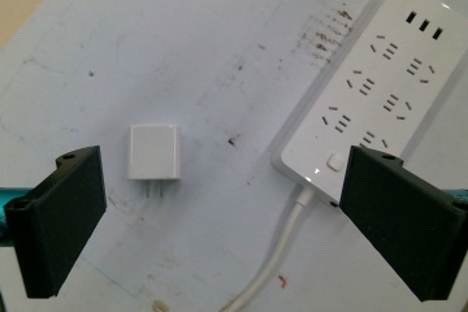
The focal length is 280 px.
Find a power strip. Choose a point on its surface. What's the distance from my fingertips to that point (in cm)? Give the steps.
Where the fingertips would meet: pixel (221, 174), depth ≈ 11.4 cm
Power strip: pixel (372, 104), depth ≈ 24.9 cm
Ahead = object depth - fingertip depth = 24.9 - 11.4 = 13.5 cm
Right of the fingertips ≈ 14.6 cm
Down from the fingertips ≈ -5.3 cm
Straight-line distance = sqrt(ahead^2 + right^2 + down^2) = sqrt(13.5^2 + 14.6^2 + (-5.3)^2) = 20.6 cm
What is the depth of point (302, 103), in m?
0.278
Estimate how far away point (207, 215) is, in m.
0.263
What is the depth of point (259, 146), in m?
0.273
